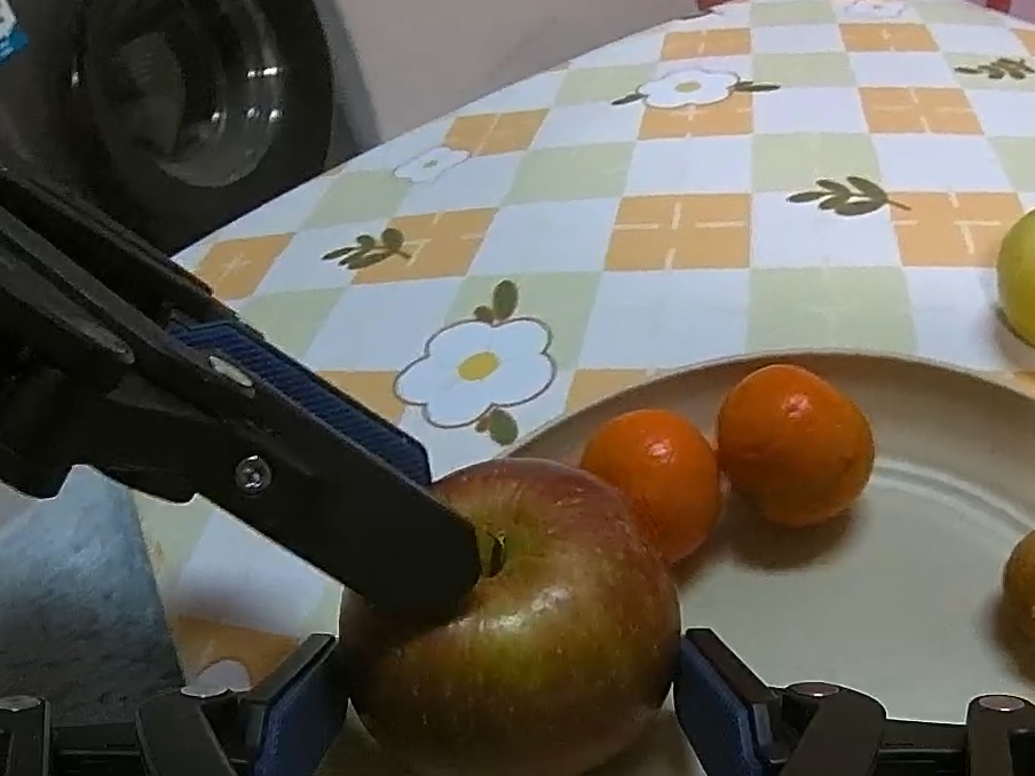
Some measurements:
Considering only the image's vertical axis, the way the beige plate at (877, 602) lies from the small fruit at (793, 442) is down.
To reach the horizontal middle of the picture, the small fruit at (793, 442) must slide left.
To reach the horizontal middle of the picture, the beige plate at (877, 602) must slide left.
